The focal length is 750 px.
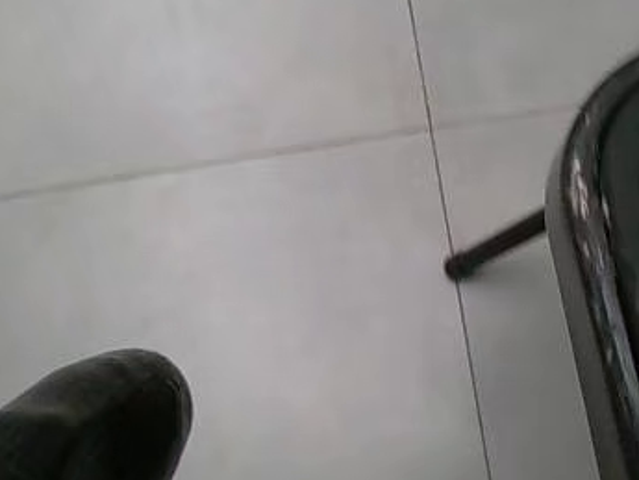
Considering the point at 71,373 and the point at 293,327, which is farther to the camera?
the point at 293,327

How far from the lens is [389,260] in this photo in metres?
0.71

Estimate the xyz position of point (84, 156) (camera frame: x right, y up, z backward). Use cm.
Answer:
(-23.4, 8.2, -78.0)

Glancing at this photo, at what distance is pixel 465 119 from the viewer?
0.73 metres

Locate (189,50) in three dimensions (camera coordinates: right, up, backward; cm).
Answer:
(-13.0, 19.0, -79.1)

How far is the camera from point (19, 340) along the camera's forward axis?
0.74 metres

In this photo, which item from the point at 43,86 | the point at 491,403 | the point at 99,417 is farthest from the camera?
the point at 43,86

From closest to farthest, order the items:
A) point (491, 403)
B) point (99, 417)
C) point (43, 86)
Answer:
point (99, 417)
point (491, 403)
point (43, 86)

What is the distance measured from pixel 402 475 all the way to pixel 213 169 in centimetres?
34.5

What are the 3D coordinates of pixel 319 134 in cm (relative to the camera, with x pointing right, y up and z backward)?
(0.1, 10.2, -74.8)

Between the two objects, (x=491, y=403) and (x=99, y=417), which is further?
(x=491, y=403)

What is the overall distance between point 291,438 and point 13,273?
32.1 cm

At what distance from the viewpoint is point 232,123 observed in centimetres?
76.5

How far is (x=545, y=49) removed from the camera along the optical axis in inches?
28.88

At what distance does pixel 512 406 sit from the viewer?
2.166 ft

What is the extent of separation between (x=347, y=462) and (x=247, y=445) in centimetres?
9.4

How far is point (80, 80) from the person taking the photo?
2.634 ft

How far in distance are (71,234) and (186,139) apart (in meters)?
0.15

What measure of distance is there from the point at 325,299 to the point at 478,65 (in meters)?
0.27

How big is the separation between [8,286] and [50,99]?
7.73 inches

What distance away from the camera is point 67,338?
0.74 m

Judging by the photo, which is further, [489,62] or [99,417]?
[489,62]

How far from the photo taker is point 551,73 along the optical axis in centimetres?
72.7
